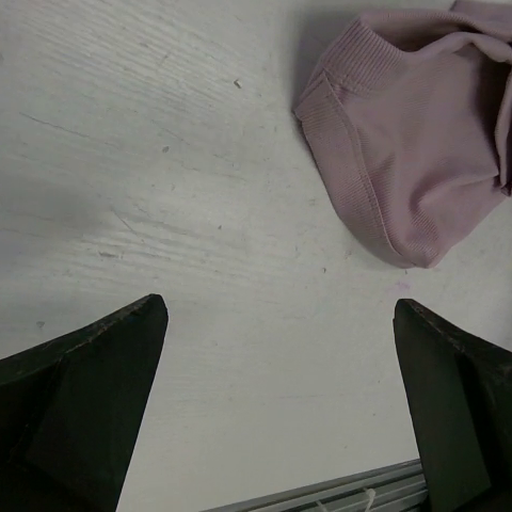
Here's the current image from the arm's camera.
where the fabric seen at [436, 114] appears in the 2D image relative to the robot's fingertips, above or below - Above.
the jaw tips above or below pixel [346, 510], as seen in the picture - Above.
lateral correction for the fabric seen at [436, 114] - Right.
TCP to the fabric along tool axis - 15.5 cm.
